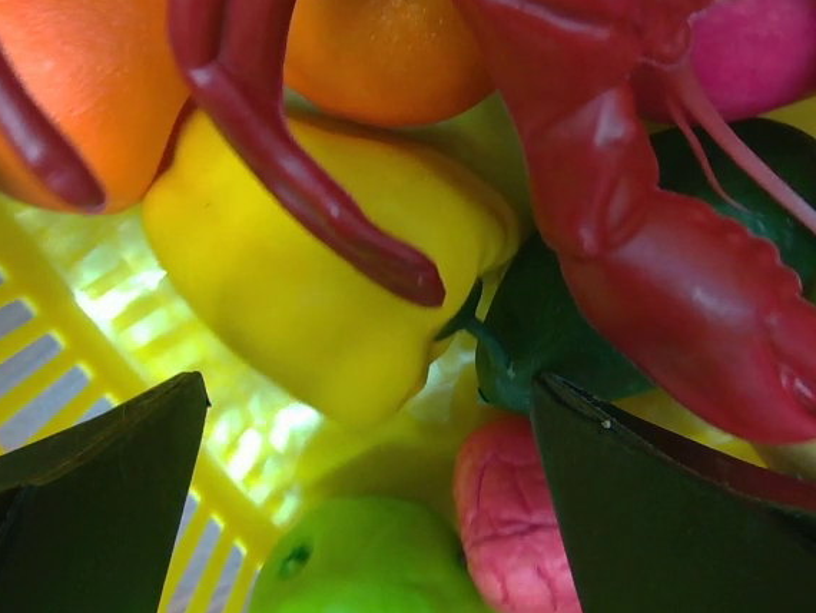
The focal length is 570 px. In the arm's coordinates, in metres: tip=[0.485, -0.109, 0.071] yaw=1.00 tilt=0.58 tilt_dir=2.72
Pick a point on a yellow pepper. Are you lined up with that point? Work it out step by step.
Yellow pepper: at (347, 345)
Spot straight below the gripper: (364, 383)
Gap right in the image ≈ -0.002 m
Gap up in the image ≈ 0.018 m
Image right, in the arm's axes = (cos(yaw), sin(yaw)) = (cos(1.00), sin(1.00)) = (0.540, 0.841)
Image up, in the arm's axes = (-sin(yaw), cos(yaw)) = (-0.841, 0.540)
Move = gap right * image right + gap up * image up = -0.002 * (0.540, 0.841) + 0.018 * (-0.841, 0.540) = (-0.016, 0.008) m
Goal = tip + move = (0.485, -0.109) + (-0.016, 0.008) = (0.469, -0.101) m
Length of the move = sqrt((-0.016)^2 + 0.008^2) = 0.018 m
Lined up (within 0.02 m)? 0.018 < 0.02, so yes
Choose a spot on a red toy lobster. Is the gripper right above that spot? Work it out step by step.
Red toy lobster: at (696, 298)
Spot straight below the gripper: (364, 383)
Gap right in the image ≈ 0.065 m
Gap up in the image ≈ 0.034 m
Image right, in the arm's axes = (cos(yaw), sin(yaw)) = (cos(1.00), sin(1.00)) = (0.540, 0.841)
Image up, in the arm's axes = (-sin(yaw), cos(yaw)) = (-0.841, 0.540)
Move = gap right * image right + gap up * image up = 0.065 * (0.540, 0.841) + 0.034 * (-0.841, 0.540) = (0.007, 0.073) m
Goal = tip + move = (0.485, -0.109) + (0.007, 0.073) = (0.492, -0.036) m
Length of the move = sqrt(0.007^2 + 0.073^2) = 0.073 m
Lined up (within 0.02 m)? 0.073 >= 0.02, so no
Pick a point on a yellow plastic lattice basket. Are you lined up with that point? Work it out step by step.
Yellow plastic lattice basket: at (76, 324)
Spot straight below the gripper: (364, 383)
Gap right in the image ≈ -0.103 m
Gap up in the image ≈ 0.000 m
Image right, in the arm's axes = (cos(yaw), sin(yaw)) = (cos(1.00), sin(1.00)) = (0.540, 0.841)
Image up, in the arm's axes = (-sin(yaw), cos(yaw)) = (-0.841, 0.540)
Move = gap right * image right + gap up * image up = -0.103 * (0.540, 0.841) + 0.000 * (-0.841, 0.540) = (-0.056, -0.087) m
Goal = tip + move = (0.485, -0.109) + (-0.056, -0.087) = (0.429, -0.196) m
Length of the move = sqrt((-0.056)^2 + (-0.087)^2) = 0.103 m
Lined up (within 0.02 m)? 0.103 >= 0.02, so no
